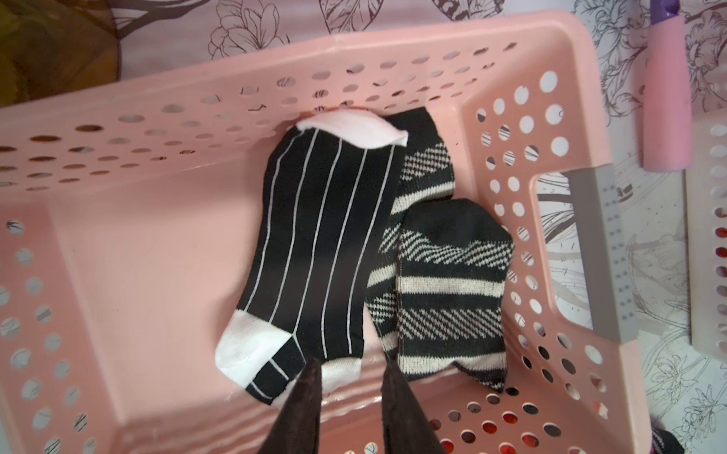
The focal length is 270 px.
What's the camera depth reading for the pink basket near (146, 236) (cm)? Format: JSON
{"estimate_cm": 15.9}
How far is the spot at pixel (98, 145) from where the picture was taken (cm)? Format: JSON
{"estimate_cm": 11.0}
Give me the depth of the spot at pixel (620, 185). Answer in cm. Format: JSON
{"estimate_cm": 23.2}
